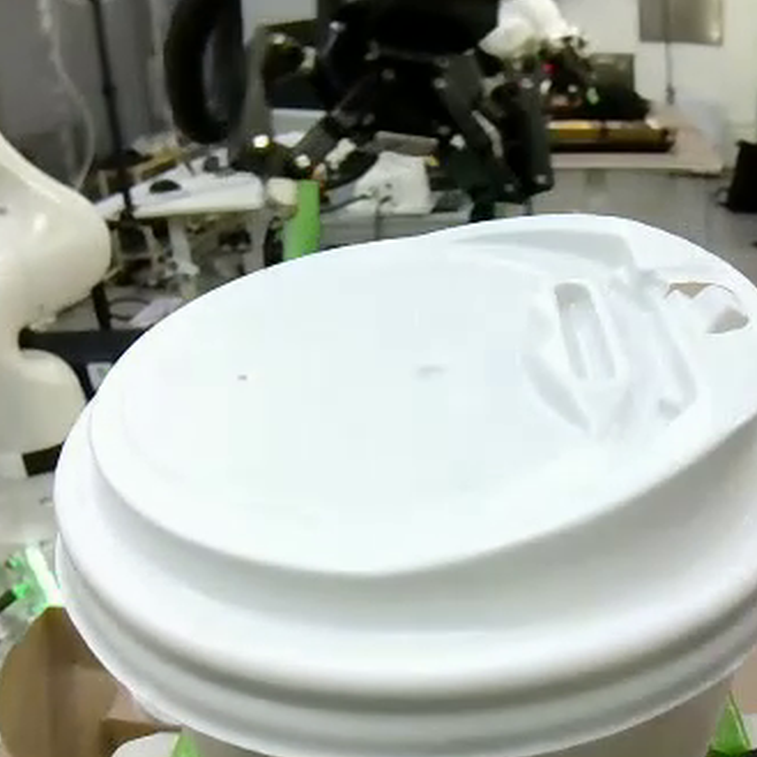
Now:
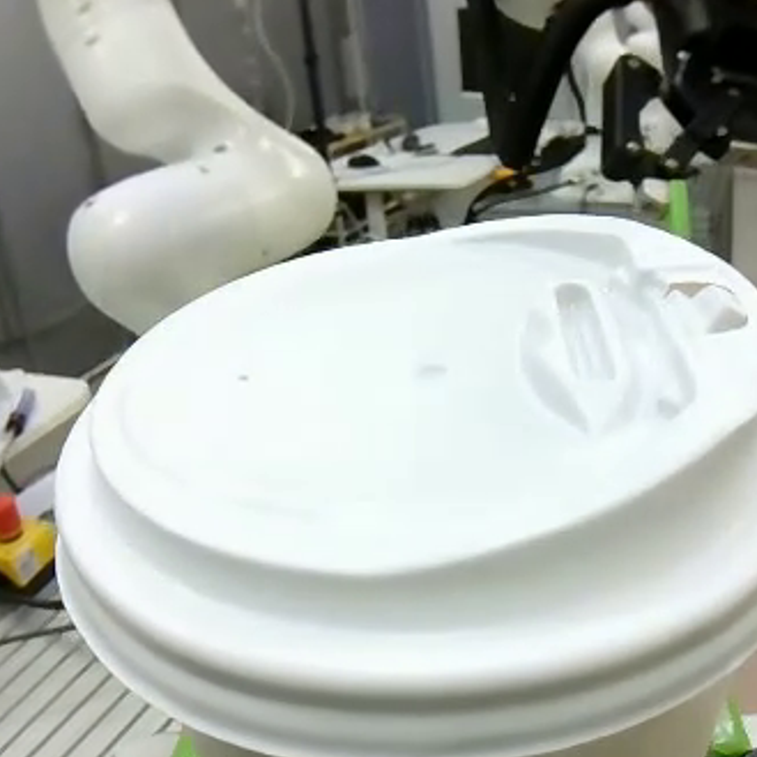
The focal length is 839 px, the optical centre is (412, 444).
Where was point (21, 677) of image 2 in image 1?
out of view
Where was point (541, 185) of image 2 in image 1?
[337, 200]
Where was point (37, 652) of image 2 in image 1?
out of view
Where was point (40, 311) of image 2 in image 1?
out of view
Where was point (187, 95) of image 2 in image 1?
out of view
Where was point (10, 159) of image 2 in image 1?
out of view
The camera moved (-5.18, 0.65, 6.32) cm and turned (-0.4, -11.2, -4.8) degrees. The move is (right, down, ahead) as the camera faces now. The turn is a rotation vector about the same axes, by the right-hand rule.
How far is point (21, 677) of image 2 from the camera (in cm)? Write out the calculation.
Match in image 1: out of view, so can't triangulate
Depth ~ 71.2 cm
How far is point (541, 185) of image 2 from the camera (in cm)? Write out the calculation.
Match in image 1: (337, 200)
Lens distortion: too large to triangulate
Depth ~ 204.7 cm
